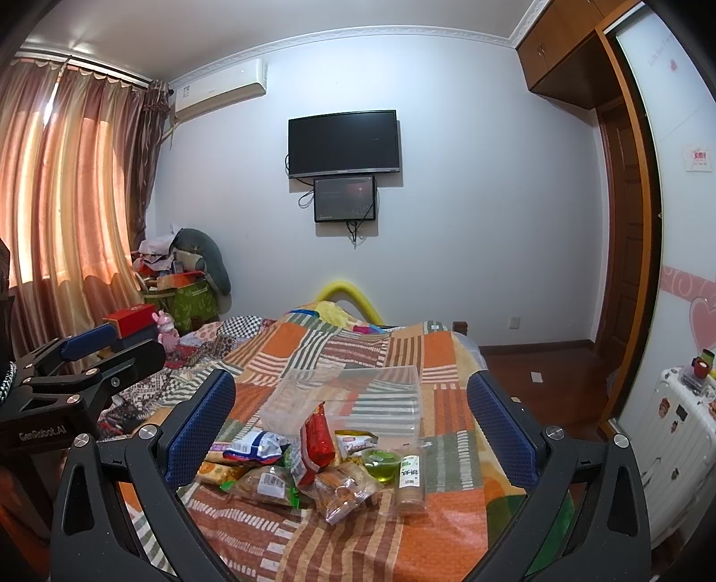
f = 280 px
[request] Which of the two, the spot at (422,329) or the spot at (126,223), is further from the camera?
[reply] the spot at (126,223)
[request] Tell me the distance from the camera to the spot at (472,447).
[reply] 13.5 inches
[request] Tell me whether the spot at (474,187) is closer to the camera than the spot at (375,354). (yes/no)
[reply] no
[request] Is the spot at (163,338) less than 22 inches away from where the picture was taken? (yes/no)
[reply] no
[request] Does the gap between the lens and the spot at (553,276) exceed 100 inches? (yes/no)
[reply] no
